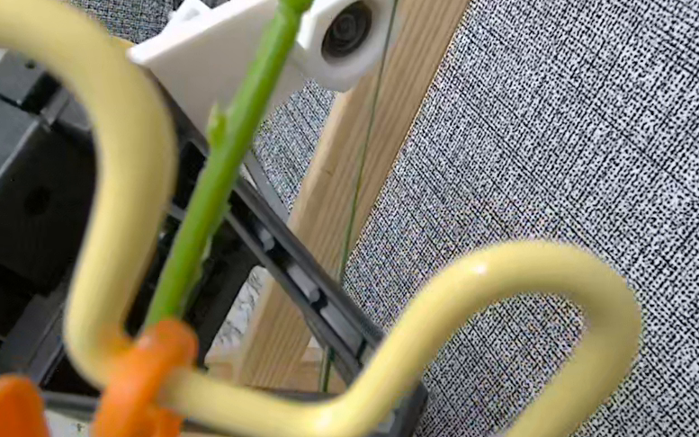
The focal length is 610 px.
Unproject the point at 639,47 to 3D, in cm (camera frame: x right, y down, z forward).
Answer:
(19.6, -10.8, 39.7)

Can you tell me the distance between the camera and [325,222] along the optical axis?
0.383m

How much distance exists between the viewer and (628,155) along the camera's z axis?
0.408m

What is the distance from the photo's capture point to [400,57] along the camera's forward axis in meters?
0.320

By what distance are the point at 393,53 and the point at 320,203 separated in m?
0.100

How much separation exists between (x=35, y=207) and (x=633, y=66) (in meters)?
0.389

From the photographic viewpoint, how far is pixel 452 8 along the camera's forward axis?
0.307m

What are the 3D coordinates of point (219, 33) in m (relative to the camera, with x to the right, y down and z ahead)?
(-0.032, -0.043, 0.151)

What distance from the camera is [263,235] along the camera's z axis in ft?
0.486

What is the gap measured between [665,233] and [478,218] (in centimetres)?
16.5

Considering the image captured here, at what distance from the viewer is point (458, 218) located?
0.543 metres

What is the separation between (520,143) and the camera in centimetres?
48.4

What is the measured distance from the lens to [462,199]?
21.15 inches

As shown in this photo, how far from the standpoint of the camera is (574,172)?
444 millimetres

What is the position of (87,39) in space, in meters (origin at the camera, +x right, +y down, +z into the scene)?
(-0.029, -0.019, 0.067)
